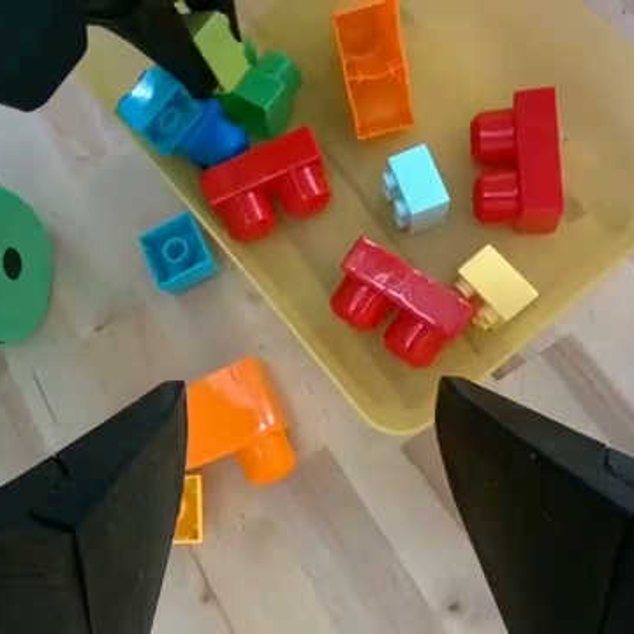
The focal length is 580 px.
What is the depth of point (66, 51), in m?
0.198
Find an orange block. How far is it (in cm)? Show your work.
Location: (368, 32)
Opposite edges: (343, 74), (406, 64)
Span in pixels = sqrt((406 - 343)^2 + (74 - 64)^2) = 64 px
True span ≈ 3.1 cm
Depth = focal length * true span / span in pixels = 580 * 3.1 / 64 = 28.1 cm
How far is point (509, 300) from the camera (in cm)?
25.4
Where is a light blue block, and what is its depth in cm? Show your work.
Location: (411, 178)
Opposite edges: (390, 200), (440, 179)
Span in pixels = sqrt((440 - 390)^2 + (200 - 179)^2) = 54 px
True span ≈ 2.6 cm
Depth = focal length * true span / span in pixels = 580 * 2.6 / 54 = 27.9 cm
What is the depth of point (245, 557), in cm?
29.1
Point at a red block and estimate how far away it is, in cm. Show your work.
Location: (275, 173)
Opposite edges: (217, 210), (321, 164)
Span in pixels = sqrt((321 - 217)^2 + (210 - 164)^2) = 114 px
True span ≈ 5.8 cm
Depth = focal length * true span / span in pixels = 580 * 5.8 / 114 = 29.5 cm
